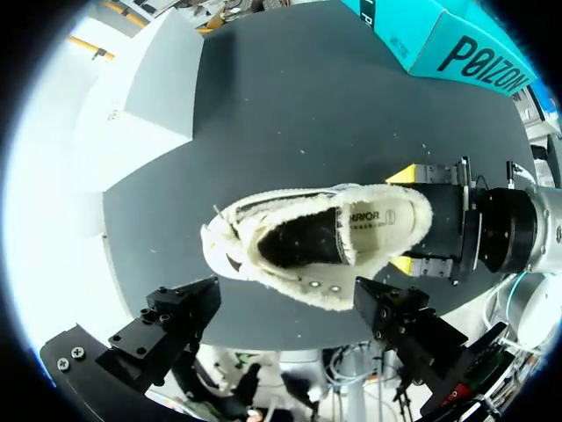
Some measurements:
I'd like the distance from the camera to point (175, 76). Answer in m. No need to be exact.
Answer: 0.19 meters
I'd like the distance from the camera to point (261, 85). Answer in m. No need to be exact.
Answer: 0.23 meters
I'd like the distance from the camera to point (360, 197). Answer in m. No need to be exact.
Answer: 0.14 meters
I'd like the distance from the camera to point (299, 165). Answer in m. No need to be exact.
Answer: 0.23 meters
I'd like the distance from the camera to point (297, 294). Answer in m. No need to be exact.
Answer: 0.14 meters
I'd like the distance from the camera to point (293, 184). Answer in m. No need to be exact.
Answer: 0.23 meters
